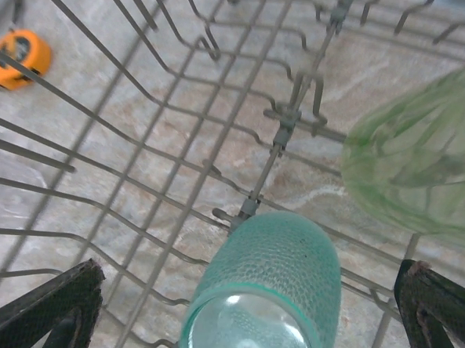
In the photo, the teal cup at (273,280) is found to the right of the gripper.
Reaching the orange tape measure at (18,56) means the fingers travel 243 mm to the left, 37 mm up and 269 mm forward.
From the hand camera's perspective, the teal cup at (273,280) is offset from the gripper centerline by 16 mm down.
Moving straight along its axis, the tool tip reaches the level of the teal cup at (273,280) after 15 mm.
